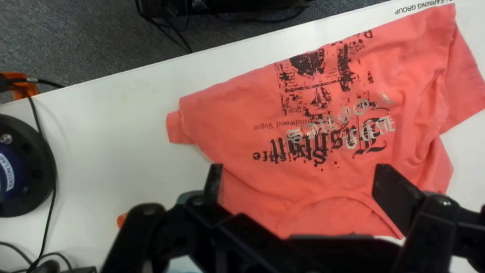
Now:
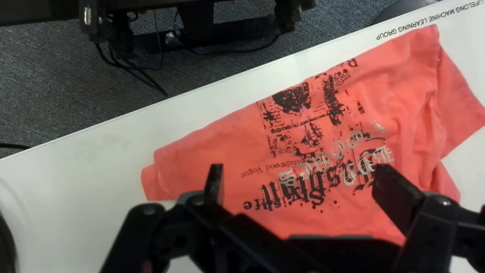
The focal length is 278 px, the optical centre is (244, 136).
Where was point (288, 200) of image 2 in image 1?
[293, 156]
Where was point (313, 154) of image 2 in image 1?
[320, 115]
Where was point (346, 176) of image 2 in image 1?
[348, 140]
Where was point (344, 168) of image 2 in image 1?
[347, 132]
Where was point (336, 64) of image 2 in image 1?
[353, 34]
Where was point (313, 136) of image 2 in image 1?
[323, 99]
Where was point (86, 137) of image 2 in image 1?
[121, 79]
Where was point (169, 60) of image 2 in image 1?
[194, 23]
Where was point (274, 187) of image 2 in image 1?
[282, 143]
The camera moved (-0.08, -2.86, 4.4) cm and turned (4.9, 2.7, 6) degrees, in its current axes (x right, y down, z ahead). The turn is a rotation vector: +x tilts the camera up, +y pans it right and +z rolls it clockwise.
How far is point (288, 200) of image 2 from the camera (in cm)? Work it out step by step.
In image 1: (293, 156)
Lens distortion: small
Corrected for the turn = (293, 156) rotated by (-4.9, -2.7, -6) degrees = (283, 175)
Parallax in y = 175 - 200 = -25 px
Pixels from centre = 175 - 136 = 39 px
Depth = (focal length * move down - pixels from centre * move ahead) / parallax = (278 * (-2.86) - 39 * 4.4) / (-25) = (-795.08 - 171.6) / (-25) = -966.68 / (-25) = 38.7 cm
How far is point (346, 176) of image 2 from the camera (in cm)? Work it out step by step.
In image 1: (348, 140)
Lens distortion: small
Corrected for the turn = (348, 140) rotated by (-4.9, -2.7, -6) degrees = (335, 153)
Parallax in y = 153 - 176 = -23 px
Pixels from centre = 153 - 136 = 17 px
Depth = (focal length * move down - pixels from centre * move ahead) / parallax = (278 * (-2.86) - 17 * 4.4) / (-23) = (-795.08 - 74.8) / (-23) = -869.88 / (-23) = 37.8 cm
